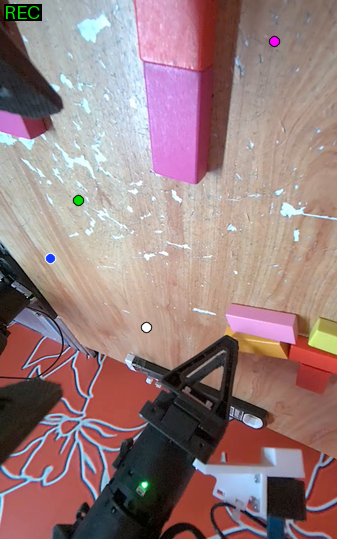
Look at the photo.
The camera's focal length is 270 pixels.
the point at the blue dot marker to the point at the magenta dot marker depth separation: 27.9cm
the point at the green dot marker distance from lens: 25.1cm
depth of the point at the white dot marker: 41.9cm
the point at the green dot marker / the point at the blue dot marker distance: 15.3cm
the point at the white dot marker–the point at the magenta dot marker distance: 37.2cm
